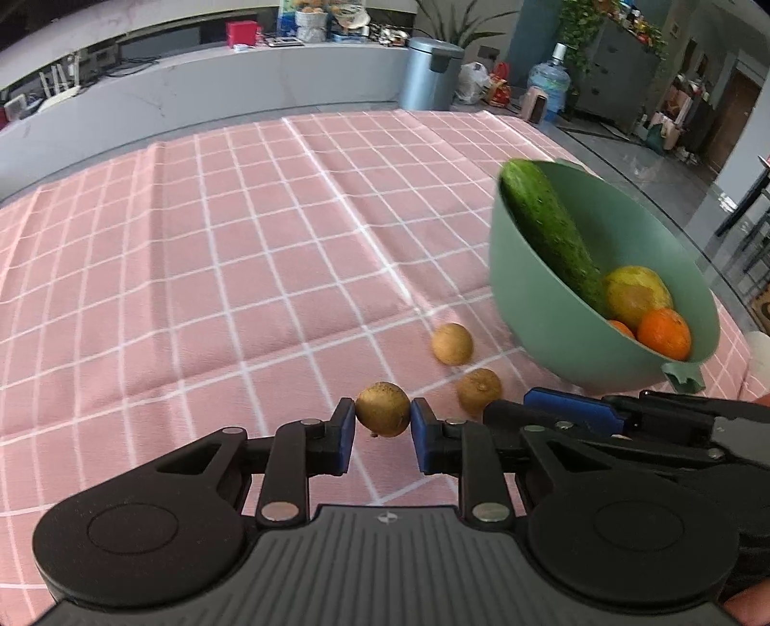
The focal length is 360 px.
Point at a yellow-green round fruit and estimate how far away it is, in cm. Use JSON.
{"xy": [380, 405], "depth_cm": 14.4}
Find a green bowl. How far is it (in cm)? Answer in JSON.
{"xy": [562, 333], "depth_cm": 17.4}
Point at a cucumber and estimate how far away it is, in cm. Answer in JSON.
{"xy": [544, 222], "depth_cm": 20.8}
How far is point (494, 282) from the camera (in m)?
0.23
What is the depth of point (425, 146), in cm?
40.5
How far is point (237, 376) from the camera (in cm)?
18.9
